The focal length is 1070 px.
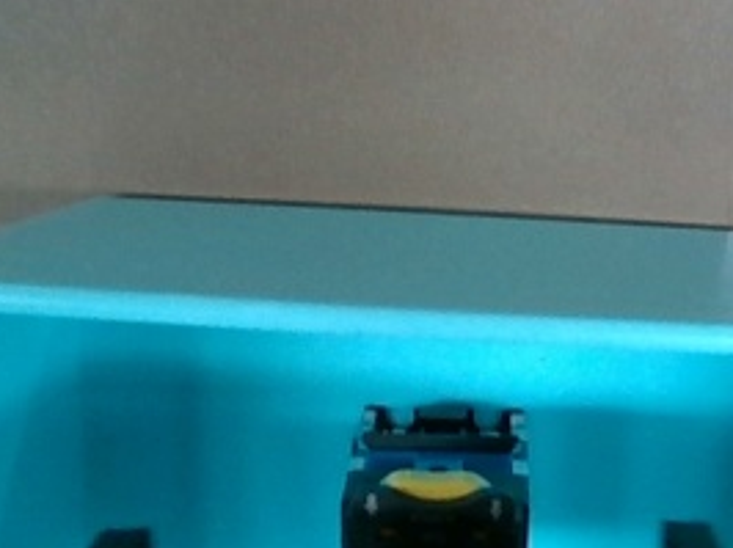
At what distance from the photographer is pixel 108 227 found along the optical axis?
16.8cm

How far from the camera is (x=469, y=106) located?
0.183m

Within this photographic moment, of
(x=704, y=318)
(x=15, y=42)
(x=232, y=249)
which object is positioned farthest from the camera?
(x=15, y=42)

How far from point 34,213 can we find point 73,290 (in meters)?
0.076

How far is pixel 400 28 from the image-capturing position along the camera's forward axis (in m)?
0.180

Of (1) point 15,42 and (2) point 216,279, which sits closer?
(2) point 216,279

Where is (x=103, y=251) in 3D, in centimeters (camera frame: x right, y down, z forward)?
(-3.5, -0.3, 14.9)

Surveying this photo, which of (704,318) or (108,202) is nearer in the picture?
(704,318)

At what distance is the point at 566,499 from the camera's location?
0.202 m

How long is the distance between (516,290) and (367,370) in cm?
6.8

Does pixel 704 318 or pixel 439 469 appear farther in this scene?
pixel 439 469

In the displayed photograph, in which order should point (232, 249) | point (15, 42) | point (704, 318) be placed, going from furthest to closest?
point (15, 42), point (232, 249), point (704, 318)

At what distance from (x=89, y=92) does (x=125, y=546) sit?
78mm

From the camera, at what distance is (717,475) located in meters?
0.197

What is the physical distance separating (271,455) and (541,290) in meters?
0.087

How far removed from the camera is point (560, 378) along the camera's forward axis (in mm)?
195

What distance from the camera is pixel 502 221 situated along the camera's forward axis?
0.184m

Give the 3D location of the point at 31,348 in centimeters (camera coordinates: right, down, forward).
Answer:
(-5.5, 1.2, 18.5)

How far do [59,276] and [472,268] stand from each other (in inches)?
2.08

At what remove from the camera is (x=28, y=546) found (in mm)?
192

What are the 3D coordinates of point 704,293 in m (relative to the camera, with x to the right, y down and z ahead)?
(0.044, 0.003, 0.137)

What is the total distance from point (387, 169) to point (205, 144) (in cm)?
3.2

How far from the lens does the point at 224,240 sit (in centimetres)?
15.7
